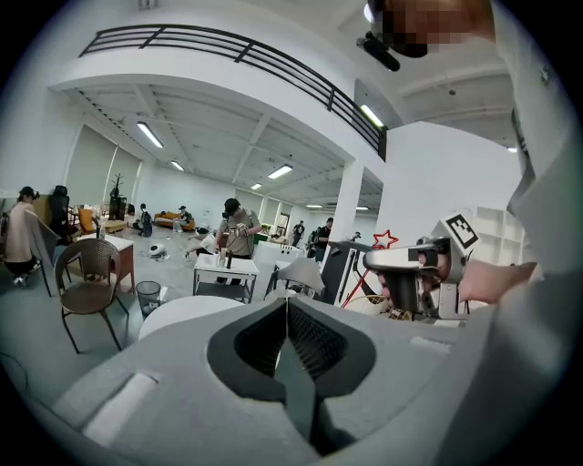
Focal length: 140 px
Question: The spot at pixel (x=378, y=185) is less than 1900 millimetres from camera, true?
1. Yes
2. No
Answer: 2

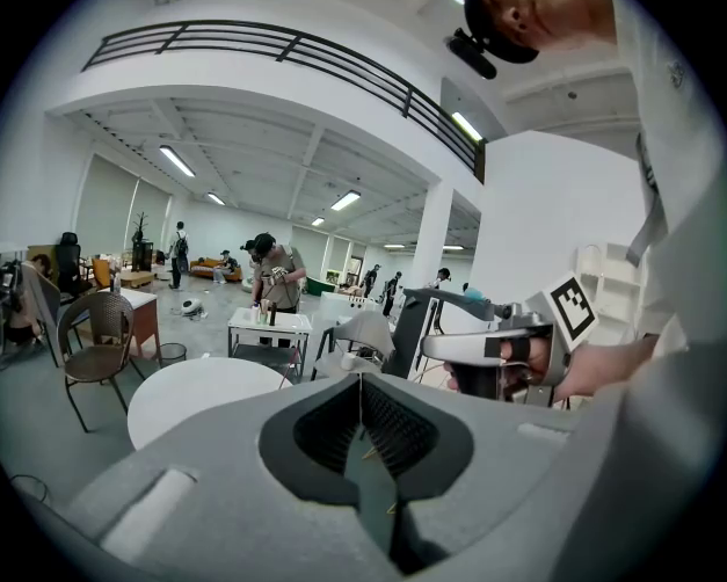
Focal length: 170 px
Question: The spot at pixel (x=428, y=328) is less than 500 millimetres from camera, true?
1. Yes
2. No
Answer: 2

